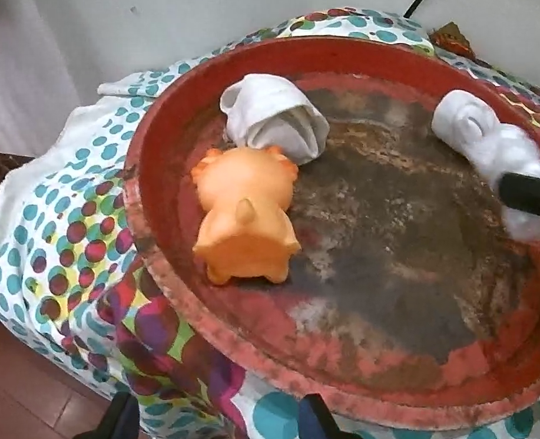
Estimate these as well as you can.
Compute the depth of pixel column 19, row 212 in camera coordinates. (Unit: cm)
40.2
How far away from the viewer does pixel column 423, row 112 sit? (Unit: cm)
30.0
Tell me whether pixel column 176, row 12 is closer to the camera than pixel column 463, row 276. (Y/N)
N
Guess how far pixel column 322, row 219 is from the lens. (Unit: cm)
21.9
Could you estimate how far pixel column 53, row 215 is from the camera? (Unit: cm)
36.4
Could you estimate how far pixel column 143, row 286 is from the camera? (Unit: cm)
19.3
